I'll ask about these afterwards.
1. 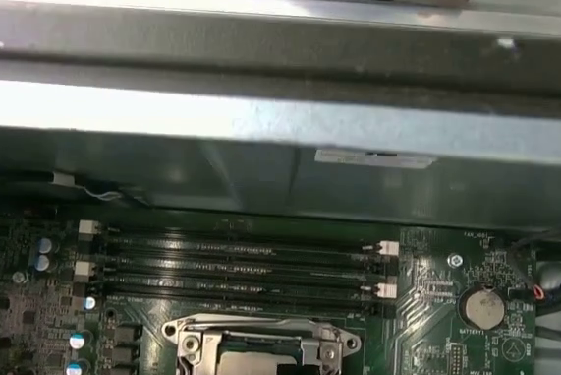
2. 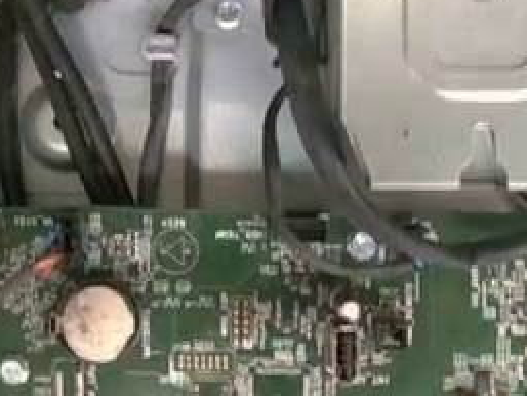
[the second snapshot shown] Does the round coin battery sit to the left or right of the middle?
Left.
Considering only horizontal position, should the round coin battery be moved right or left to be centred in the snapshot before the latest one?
Left.
